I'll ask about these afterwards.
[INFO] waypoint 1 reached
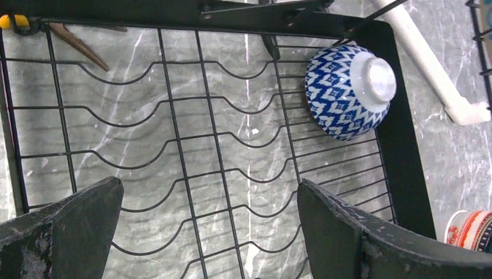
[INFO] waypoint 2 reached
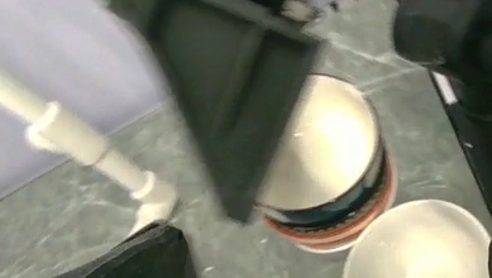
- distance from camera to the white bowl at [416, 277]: 17 inches.
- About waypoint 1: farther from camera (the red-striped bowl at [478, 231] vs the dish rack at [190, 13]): The red-striped bowl.
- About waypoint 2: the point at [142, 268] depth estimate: 5 inches.
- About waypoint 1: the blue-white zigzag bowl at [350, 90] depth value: 13 inches.
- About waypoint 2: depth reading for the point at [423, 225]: 16 inches.
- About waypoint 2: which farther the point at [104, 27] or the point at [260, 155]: The point at [104, 27].
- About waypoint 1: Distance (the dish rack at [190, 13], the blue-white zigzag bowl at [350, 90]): 7 inches.
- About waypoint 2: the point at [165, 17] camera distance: 8 inches.
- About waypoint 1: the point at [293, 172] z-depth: 15 inches.
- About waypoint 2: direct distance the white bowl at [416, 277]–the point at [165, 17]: 12 inches.
